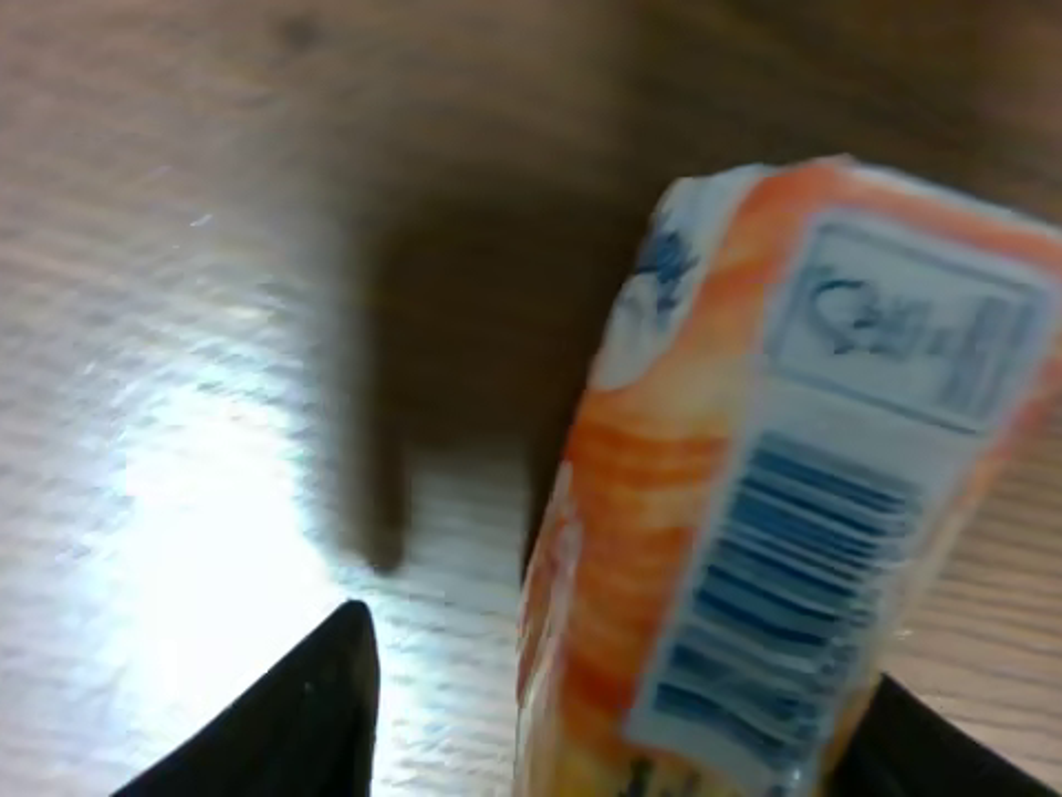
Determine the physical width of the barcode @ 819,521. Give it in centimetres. Around 1.3 cm, I'd say.
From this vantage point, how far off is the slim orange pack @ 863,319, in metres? Maybe 0.052 m.
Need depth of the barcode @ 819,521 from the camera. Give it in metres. 0.054 m or so.
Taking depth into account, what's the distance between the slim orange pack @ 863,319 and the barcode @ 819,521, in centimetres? Straight line: 1.5 cm.
